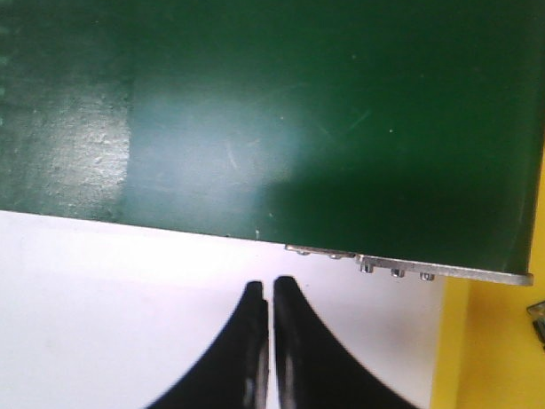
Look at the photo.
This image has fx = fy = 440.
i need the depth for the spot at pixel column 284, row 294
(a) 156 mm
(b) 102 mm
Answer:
(b)
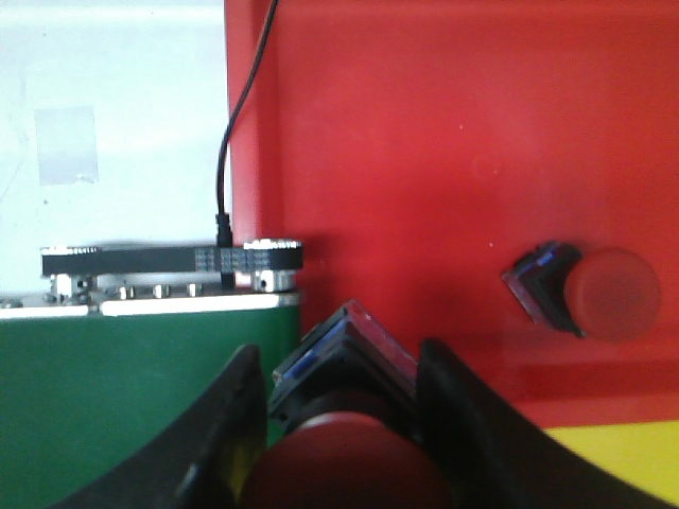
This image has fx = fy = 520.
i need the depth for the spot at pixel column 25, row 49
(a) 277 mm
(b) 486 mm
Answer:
(a)
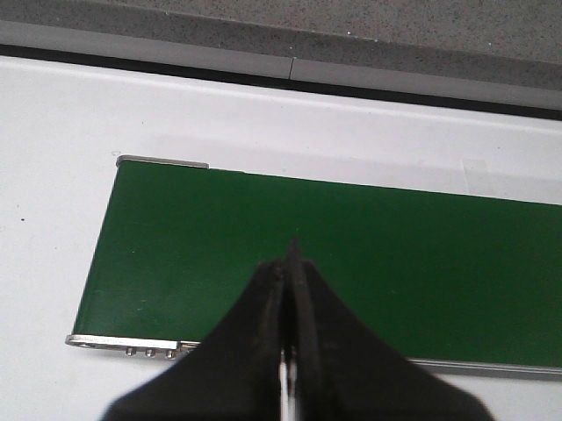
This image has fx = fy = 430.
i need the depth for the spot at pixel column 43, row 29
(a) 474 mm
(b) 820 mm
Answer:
(a)
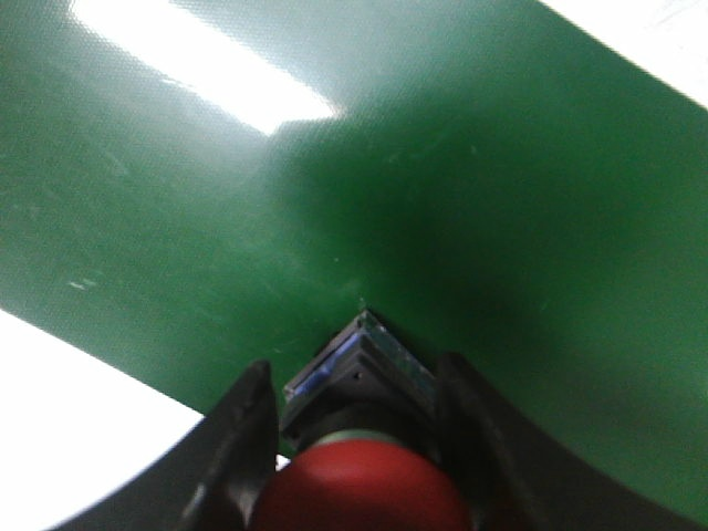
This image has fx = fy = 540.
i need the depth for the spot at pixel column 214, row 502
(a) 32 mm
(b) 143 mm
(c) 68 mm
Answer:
(c)
